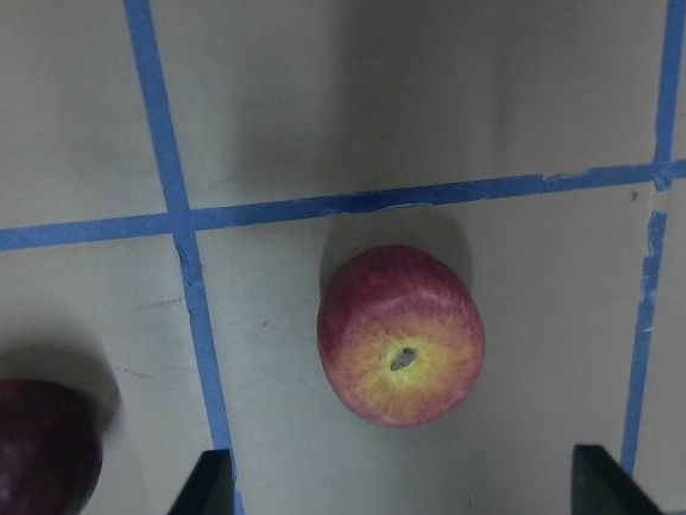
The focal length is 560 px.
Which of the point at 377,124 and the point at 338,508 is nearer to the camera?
the point at 377,124

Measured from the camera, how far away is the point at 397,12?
0.238m

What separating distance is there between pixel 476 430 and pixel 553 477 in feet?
0.214

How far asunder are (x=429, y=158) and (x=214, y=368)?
15.1 centimetres

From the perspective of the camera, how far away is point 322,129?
251 mm

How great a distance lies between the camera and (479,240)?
27.8cm

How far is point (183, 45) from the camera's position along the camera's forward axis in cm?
23.3

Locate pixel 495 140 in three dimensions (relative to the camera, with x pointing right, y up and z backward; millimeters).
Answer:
(72, 55, -262)

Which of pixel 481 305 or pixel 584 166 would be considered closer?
pixel 584 166

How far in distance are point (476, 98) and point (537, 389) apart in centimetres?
16.7

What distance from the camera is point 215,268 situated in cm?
26.8

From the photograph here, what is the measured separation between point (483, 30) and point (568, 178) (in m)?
0.083

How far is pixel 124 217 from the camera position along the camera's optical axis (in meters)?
0.255

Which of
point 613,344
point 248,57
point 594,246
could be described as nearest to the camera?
point 248,57

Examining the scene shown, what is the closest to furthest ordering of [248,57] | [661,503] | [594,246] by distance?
[248,57], [594,246], [661,503]

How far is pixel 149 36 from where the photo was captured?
0.231 metres

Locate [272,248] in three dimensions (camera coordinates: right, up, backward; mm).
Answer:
(-34, 4, -268)

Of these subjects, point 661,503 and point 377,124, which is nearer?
point 377,124

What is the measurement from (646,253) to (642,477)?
0.153m

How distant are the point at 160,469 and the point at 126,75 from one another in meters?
0.203

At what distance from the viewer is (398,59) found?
0.802ft

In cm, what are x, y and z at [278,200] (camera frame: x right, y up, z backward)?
(-3.0, 2.7, -26.0)

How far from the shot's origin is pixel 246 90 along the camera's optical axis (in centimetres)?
24.2
